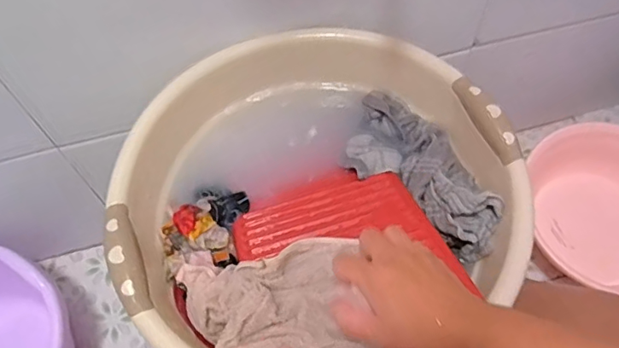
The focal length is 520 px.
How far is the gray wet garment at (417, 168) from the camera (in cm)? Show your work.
Opposite edges: (361, 119), (495, 234)
True span ≈ 20.6 cm
Span in pixels = √((495 - 361)² + (234 - 119)²) = 177 px
Depth = focal length × true span / span in pixels = 520 × 20.6 / 177 = 60.5 cm
